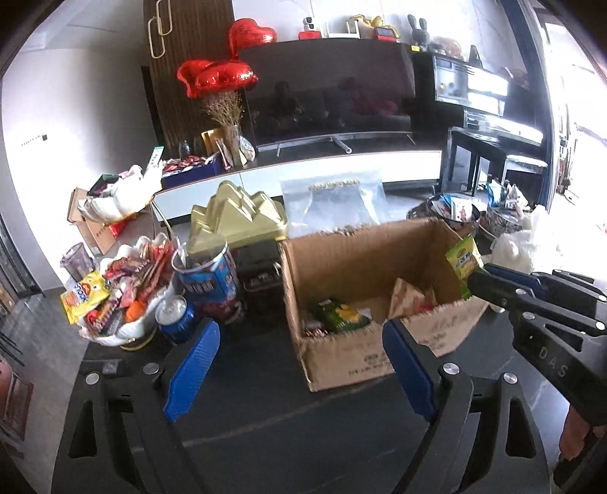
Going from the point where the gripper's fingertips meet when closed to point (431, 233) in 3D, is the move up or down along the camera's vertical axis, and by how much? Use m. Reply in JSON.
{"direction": "up", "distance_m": 0.072}

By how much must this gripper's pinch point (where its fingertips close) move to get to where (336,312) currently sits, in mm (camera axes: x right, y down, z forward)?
(52, 43, 198)

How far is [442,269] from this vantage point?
1.002ft

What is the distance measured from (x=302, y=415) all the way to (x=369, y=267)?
23.2cm

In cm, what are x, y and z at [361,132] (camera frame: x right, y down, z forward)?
(42.7, -87.5, 142.3)

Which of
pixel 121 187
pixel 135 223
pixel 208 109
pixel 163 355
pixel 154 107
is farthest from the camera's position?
pixel 154 107

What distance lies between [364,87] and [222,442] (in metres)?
1.776

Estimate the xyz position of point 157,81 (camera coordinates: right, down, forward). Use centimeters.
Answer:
(-101.6, -125.7, 105.6)

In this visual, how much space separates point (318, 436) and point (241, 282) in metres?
0.265

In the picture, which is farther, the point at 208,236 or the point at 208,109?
the point at 208,109

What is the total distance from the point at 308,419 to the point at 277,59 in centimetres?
164.5

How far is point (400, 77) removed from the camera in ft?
3.759

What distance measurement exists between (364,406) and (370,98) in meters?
1.672

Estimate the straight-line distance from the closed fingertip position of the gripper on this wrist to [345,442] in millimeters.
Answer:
220

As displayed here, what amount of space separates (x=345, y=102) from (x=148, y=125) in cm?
302.6

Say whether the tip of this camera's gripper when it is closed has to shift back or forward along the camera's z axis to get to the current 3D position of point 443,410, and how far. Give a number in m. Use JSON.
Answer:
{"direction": "back", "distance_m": 0.081}

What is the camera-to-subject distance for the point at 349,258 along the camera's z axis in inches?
12.67

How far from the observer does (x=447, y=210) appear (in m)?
0.462

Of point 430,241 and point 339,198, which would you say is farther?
point 339,198

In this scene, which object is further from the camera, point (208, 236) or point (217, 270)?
point (208, 236)

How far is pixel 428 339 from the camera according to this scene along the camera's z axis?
0.729 ft

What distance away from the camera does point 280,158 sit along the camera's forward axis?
1.304m

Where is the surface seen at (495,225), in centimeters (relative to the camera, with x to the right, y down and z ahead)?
(50.9, -8.6, 44.8)

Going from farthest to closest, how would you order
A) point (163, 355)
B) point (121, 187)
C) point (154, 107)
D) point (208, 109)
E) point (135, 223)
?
point (154, 107) > point (135, 223) > point (208, 109) > point (163, 355) > point (121, 187)

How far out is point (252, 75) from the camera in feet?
3.229

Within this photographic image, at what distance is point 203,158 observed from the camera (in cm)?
128.9

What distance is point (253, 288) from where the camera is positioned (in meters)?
0.369
